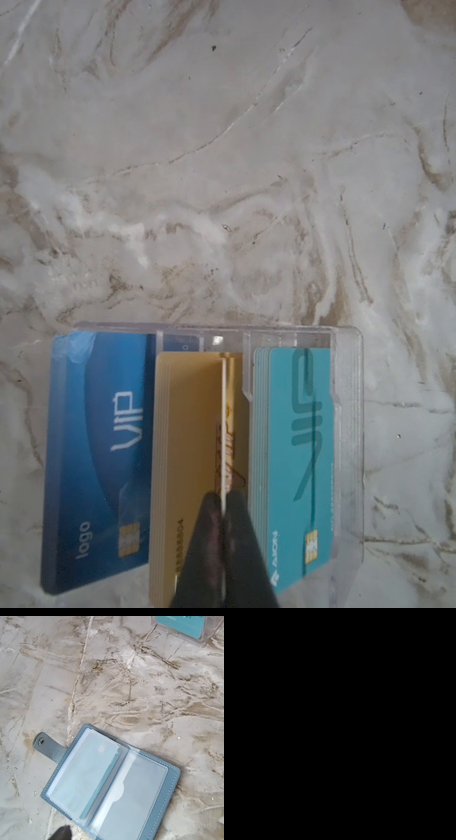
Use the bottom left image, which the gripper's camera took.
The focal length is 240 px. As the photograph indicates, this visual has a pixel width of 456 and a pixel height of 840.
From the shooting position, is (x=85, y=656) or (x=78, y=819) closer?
(x=78, y=819)

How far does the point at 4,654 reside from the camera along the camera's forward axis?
1.686 ft

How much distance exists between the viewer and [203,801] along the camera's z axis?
0.817 ft

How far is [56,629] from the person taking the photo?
18.91 inches

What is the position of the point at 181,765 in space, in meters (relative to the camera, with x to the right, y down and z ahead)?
(0.082, 0.041, 0.274)

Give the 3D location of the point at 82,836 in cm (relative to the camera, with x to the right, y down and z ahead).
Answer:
(-2.9, 11.5, 29.9)

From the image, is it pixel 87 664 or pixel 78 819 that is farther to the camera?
pixel 87 664

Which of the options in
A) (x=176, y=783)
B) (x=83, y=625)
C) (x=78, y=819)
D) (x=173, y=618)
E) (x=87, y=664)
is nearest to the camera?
(x=176, y=783)

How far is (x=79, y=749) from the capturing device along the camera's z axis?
0.334m

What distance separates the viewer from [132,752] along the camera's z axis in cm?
29.7

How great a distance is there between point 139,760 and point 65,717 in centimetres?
14.6

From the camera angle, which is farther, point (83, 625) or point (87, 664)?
point (83, 625)

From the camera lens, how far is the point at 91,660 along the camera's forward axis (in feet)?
1.332

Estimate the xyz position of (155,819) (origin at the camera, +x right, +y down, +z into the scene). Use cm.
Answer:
(4.8, 9.0, 25.7)

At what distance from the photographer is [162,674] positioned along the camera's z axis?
33.3 cm

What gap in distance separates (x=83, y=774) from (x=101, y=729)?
62 millimetres

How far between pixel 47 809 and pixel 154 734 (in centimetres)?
16.1

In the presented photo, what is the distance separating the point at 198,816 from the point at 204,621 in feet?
0.768

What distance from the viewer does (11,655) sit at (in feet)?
1.654

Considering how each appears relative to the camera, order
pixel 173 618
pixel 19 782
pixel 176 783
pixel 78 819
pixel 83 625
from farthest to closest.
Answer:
pixel 83 625 → pixel 19 782 → pixel 173 618 → pixel 78 819 → pixel 176 783

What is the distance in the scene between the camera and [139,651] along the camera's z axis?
0.368m

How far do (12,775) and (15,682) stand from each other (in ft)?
0.545

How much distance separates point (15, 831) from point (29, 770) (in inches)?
2.79
